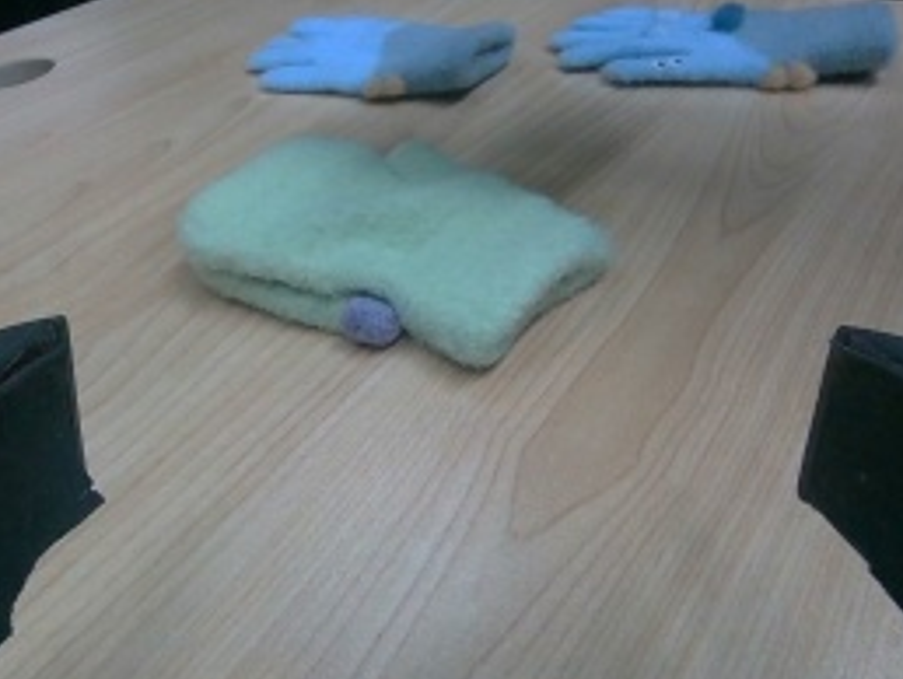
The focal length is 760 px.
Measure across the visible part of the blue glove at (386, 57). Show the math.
Actual span ≈ 12.7 cm
Edges: (253, 57), (509, 57)
Apparent span = 509 - 253 = 256 px
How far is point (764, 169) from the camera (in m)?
0.253
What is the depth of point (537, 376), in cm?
18.5
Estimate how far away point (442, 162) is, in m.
0.240
